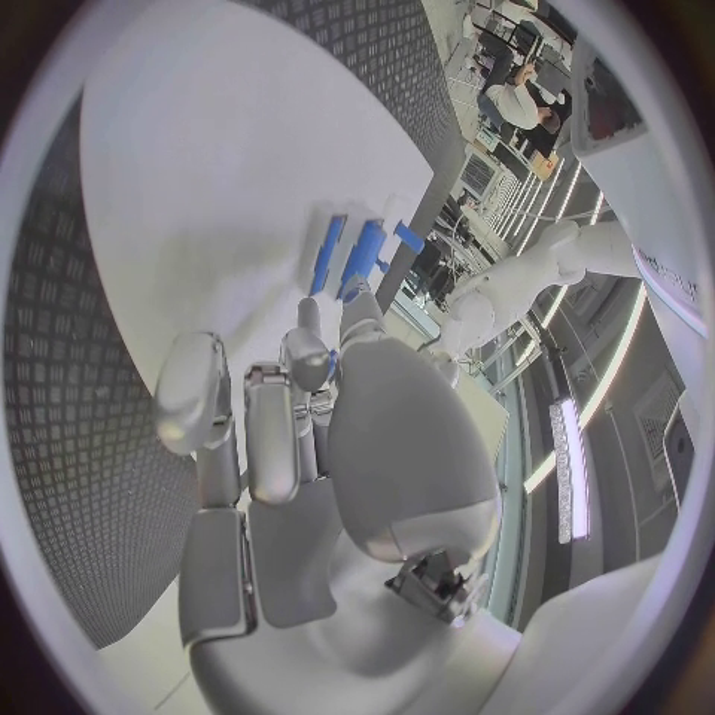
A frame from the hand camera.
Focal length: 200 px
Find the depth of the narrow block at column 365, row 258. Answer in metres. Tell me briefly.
Estimated at 0.156 m.

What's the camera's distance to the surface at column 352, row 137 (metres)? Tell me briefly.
Looks like 0.098 m.

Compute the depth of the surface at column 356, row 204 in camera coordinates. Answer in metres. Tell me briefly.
The depth is 0.150 m.

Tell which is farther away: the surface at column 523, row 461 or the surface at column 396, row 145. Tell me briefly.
The surface at column 523, row 461, by depth.

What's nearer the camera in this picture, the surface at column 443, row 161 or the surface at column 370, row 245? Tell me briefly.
The surface at column 370, row 245 is the nearer one.

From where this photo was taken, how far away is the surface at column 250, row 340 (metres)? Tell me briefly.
0.135 m or so.

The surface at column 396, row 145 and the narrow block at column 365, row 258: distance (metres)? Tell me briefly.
The distance is about 0.094 m.

